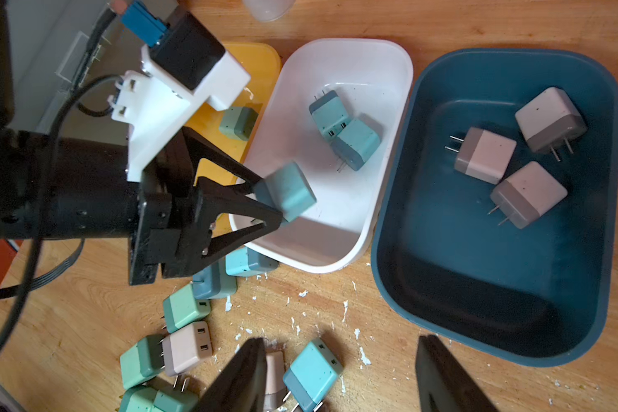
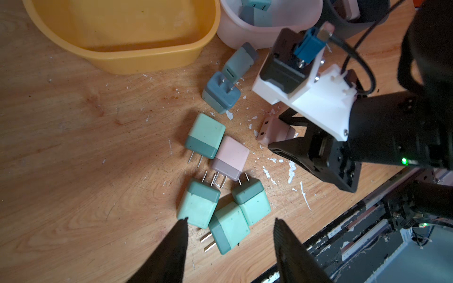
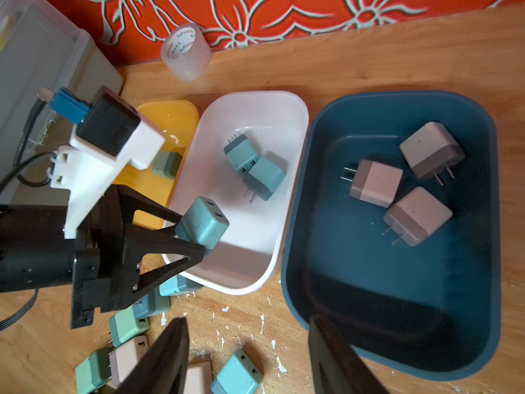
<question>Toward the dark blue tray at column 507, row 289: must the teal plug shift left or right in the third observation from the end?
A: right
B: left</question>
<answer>A</answer>
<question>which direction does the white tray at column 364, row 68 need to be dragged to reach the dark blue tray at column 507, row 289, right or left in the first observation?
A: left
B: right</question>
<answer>B</answer>
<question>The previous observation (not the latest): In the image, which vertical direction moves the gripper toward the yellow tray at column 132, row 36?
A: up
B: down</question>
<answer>A</answer>
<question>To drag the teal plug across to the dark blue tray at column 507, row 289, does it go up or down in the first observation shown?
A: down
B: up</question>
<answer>A</answer>
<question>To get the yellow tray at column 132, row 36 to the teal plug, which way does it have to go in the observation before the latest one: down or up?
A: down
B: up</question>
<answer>A</answer>
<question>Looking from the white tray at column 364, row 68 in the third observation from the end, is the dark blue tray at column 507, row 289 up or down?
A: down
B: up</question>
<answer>A</answer>
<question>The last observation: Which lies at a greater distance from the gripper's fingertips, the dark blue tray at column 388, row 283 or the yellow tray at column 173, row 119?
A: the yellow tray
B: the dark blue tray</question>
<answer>A</answer>
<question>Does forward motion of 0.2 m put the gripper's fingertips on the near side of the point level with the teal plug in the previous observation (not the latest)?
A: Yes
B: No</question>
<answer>B</answer>
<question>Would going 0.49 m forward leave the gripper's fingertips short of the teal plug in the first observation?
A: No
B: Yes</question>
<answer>A</answer>
